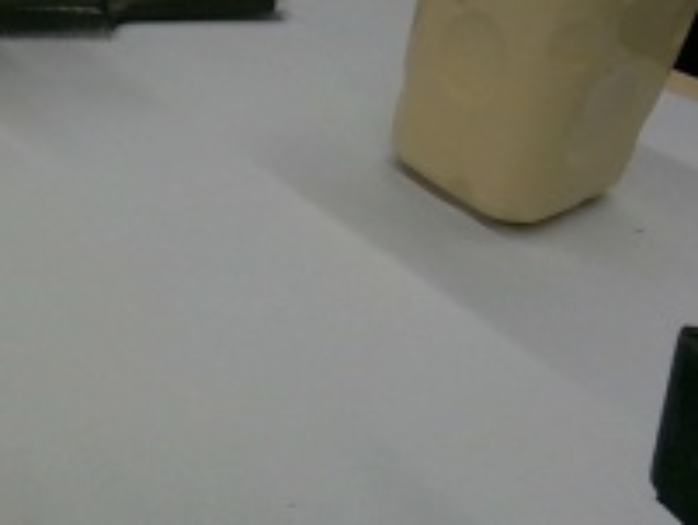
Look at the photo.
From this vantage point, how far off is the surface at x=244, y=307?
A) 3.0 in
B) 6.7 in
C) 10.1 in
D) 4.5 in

C

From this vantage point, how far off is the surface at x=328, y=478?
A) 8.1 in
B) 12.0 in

A

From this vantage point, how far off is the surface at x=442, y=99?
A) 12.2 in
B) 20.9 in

A

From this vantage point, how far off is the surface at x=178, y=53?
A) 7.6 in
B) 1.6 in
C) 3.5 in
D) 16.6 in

D

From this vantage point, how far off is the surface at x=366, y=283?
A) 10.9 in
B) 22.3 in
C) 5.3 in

A

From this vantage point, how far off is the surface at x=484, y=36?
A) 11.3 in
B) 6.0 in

A

